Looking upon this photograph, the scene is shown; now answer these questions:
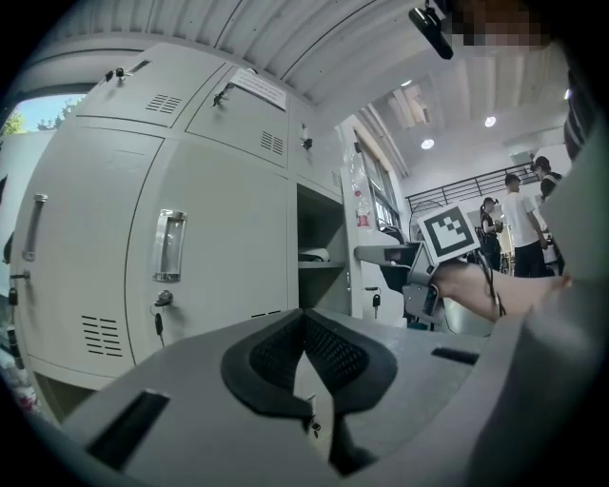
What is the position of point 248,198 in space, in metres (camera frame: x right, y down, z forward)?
(-0.111, -0.089, 0.283)

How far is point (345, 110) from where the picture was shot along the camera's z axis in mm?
1172

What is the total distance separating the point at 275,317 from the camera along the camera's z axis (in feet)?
0.306

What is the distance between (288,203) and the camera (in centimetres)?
35.4

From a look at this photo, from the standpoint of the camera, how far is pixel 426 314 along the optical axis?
0.511 feet

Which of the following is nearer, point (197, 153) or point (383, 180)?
point (197, 153)

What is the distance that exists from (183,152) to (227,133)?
118 millimetres

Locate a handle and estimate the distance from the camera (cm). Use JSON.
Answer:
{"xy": [168, 245], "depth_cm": 17.5}

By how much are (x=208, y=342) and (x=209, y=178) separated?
278 millimetres

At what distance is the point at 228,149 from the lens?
0.266 metres

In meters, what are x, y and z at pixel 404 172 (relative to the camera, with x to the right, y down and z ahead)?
(4.735, -3.161, 5.453)

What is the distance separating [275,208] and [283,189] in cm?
6.2

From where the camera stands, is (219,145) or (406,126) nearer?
(219,145)

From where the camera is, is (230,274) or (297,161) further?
(297,161)

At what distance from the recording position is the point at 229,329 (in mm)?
72

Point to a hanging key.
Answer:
(159,323)

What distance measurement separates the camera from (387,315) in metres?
0.550

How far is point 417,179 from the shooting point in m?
5.188

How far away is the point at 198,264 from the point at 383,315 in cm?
64.7
